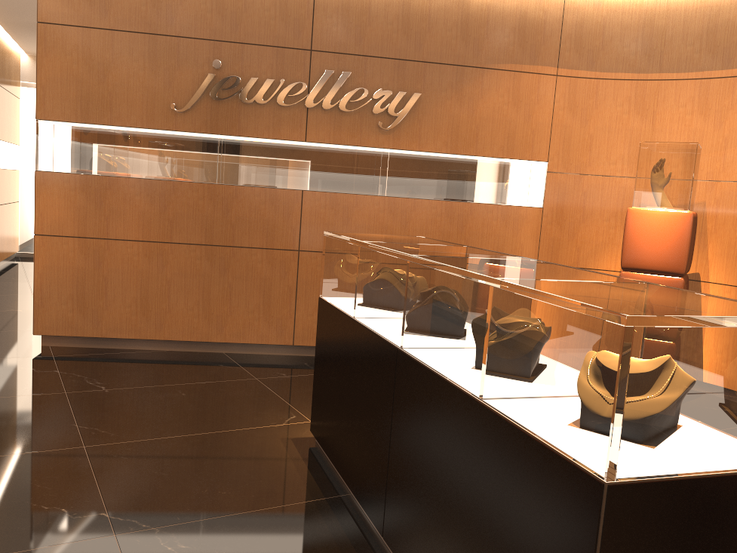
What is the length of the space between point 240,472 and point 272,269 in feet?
8.39

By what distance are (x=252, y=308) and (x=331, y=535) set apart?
10.2 feet

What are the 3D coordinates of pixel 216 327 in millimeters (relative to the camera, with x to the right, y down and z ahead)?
(-1297, 439, 5709)

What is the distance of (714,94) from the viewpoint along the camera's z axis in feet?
18.0

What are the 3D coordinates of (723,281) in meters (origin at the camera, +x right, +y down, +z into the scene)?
(2.90, 0.04, 5.48)

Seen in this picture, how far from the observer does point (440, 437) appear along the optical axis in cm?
226

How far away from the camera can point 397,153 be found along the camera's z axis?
5.74 m

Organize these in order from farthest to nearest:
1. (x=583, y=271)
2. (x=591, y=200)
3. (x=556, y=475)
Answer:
(x=591, y=200) → (x=583, y=271) → (x=556, y=475)

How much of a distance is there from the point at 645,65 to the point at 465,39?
5.14ft

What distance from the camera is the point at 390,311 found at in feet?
9.03

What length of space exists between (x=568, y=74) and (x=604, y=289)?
4.48 meters

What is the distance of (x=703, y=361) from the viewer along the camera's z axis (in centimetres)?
152

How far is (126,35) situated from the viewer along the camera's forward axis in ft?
17.4

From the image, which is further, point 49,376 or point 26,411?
point 49,376

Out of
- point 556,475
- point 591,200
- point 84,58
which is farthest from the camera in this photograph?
point 591,200

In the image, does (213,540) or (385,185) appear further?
(385,185)

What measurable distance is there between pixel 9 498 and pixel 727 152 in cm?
551

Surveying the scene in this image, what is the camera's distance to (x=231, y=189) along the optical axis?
18.3ft

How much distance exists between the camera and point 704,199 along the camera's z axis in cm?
558

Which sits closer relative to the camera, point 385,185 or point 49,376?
point 49,376

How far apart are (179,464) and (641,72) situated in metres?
4.89

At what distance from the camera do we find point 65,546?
102 inches

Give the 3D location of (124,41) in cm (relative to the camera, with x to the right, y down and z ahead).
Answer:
(-194, -188, 532)
